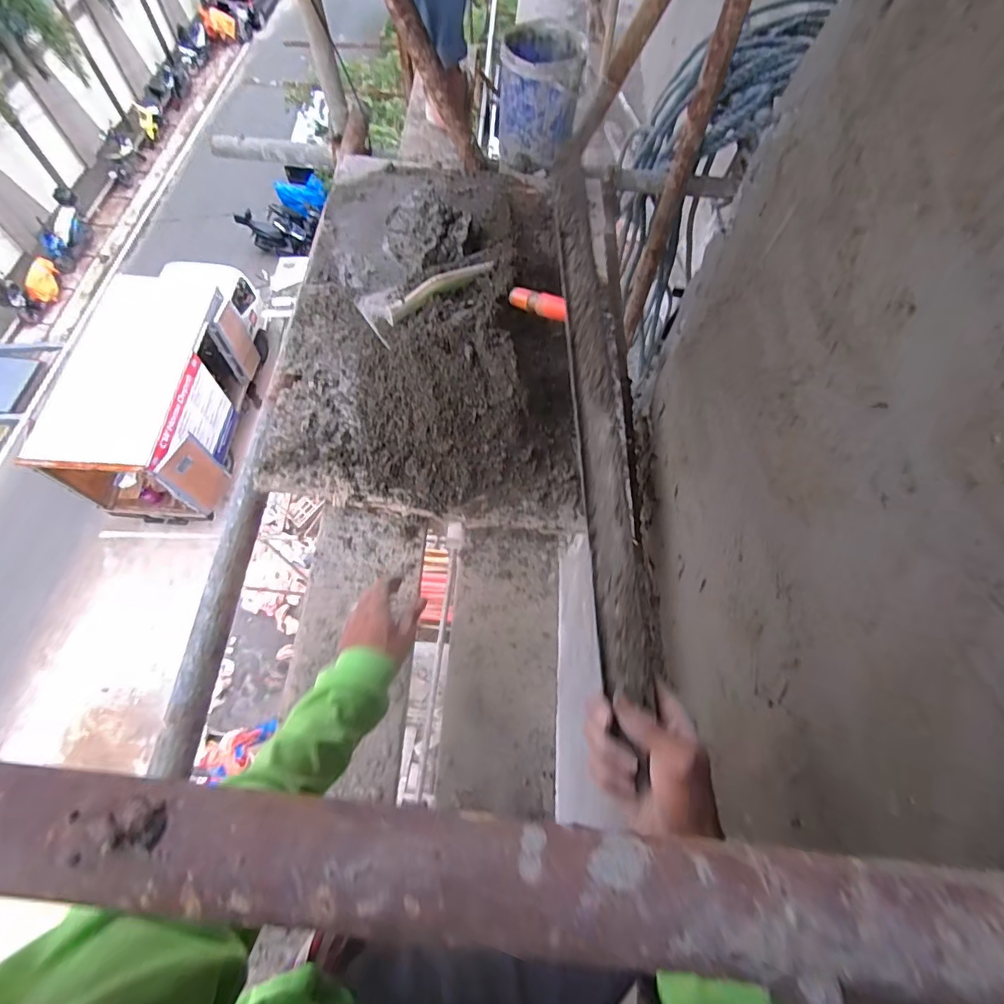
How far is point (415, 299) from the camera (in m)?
0.800
